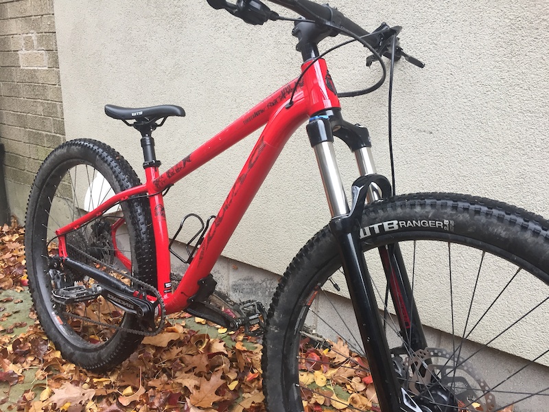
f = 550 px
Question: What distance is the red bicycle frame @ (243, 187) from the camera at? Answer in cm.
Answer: 122

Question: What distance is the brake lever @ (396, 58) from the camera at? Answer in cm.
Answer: 127

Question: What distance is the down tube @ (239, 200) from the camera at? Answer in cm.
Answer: 124

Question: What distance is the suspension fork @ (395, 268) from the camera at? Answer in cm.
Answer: 109

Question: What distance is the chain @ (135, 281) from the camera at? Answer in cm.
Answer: 142

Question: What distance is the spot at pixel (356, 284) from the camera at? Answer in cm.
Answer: 100

